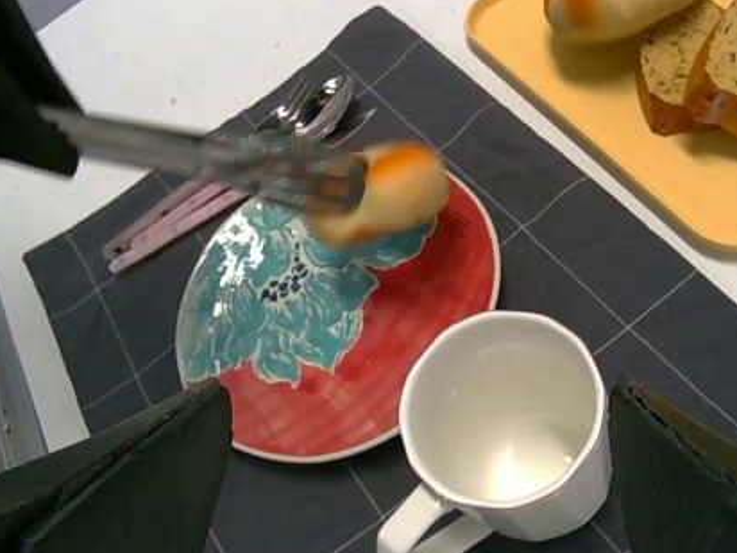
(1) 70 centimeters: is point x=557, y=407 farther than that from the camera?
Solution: No.
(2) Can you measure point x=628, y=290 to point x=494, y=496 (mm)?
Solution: 143 millimeters.
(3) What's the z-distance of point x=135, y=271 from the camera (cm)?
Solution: 56 centimeters.
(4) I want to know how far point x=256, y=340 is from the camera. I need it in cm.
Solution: 47 centimeters.
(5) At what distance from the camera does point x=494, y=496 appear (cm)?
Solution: 35 centimeters.
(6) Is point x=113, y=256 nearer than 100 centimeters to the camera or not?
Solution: Yes.
